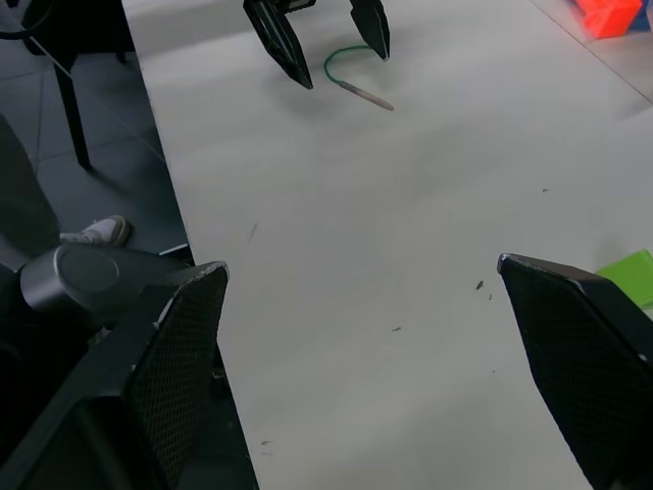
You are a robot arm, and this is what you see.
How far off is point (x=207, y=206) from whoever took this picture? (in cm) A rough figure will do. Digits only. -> 29
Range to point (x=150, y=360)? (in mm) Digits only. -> 61
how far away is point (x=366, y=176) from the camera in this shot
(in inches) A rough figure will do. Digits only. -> 12
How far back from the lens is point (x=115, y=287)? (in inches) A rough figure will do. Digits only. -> 16
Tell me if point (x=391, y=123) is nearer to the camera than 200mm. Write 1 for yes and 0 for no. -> 0
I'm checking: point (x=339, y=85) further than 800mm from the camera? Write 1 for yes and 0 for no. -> 0
